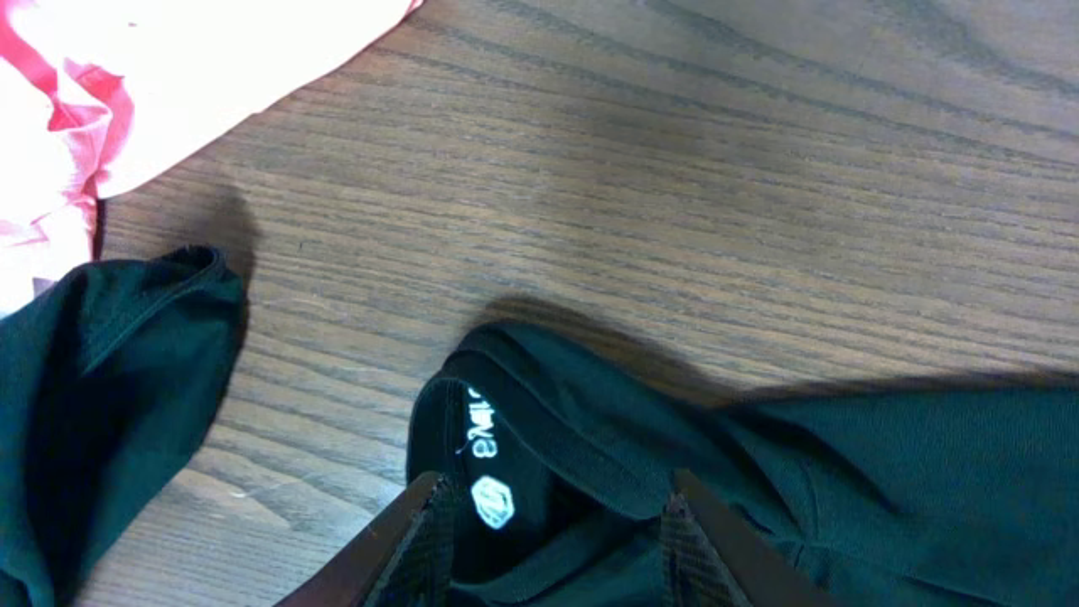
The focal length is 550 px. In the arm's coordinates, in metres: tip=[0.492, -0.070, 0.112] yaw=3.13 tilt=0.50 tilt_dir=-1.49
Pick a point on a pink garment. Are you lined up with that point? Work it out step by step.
Pink garment: pixel (137, 75)
Going straight down, the gripper lands at: (554, 411)
Error right in the image ≈ -0.168 m
Error up in the image ≈ 0.128 m
Image right, in the arm's axes = (cos(yaw), sin(yaw)) = (cos(3.13), sin(3.13)) = (-1.000, 0.012)
Image up, in the arm's axes = (-sin(yaw), cos(yaw)) = (-0.012, -1.000)
Move = error right × image right + error up × image up = -0.168 × (-1.000, 0.012) + 0.128 × (-0.012, -1.000) = (0.166, -0.130) m
Goal = tip + move = (0.492, -0.070) + (0.166, -0.130) = (0.658, -0.200) m
Length of the move = √(0.166² + (-0.130)²) = 0.211 m
Lined up (within 0.02 m)? 0.211 ≥ 0.02, so no
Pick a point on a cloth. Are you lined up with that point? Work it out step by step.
Cloth: pixel (122, 344)
Going straight down, the gripper lands at: (554, 411)
Error right in the image ≈ -0.147 m
Error up in the image ≈ 0.022 m
Image right, in the arm's axes = (cos(yaw), sin(yaw)) = (cos(3.13), sin(3.13)) = (-1.000, 0.012)
Image up, in the arm's axes = (-sin(yaw), cos(yaw)) = (-0.012, -1.000)
Move = error right × image right + error up × image up = -0.147 × (-1.000, 0.012) + 0.022 × (-0.012, -1.000) = (0.147, -0.024) m
Goal = tip + move = (0.492, -0.070) + (0.147, -0.024) = (0.639, -0.094) m
Length of the move = √(0.147² + (-0.024)²) = 0.149 m
Lined up (within 0.02 m)? 0.149 ≥ 0.02, so no
